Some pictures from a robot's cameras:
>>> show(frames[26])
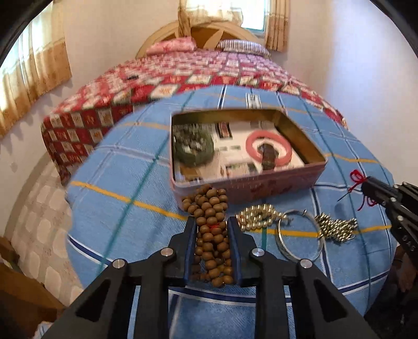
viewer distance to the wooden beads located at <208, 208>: 0.12 m.
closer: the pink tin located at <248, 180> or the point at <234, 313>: The point at <234, 313>.
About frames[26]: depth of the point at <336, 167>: 0.23 m.
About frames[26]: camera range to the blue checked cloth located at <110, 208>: 0.16 m.
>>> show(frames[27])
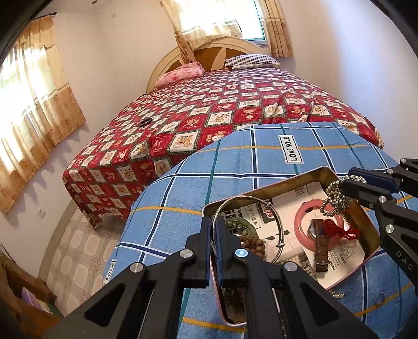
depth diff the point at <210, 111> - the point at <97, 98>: -1.09 m.
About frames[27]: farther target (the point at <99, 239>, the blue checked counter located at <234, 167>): The point at <99, 239>.
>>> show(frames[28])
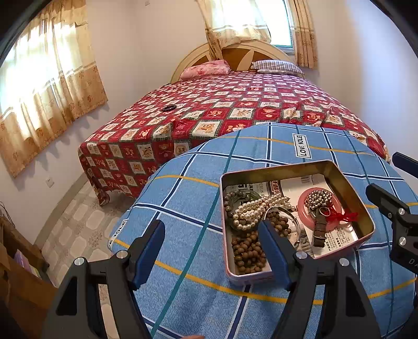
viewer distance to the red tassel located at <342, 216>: 0.17 m.
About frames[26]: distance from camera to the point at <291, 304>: 0.10 m.
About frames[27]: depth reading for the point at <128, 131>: 0.70 m.
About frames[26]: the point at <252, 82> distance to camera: 0.48 m.
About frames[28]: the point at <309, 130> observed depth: 0.36 m.
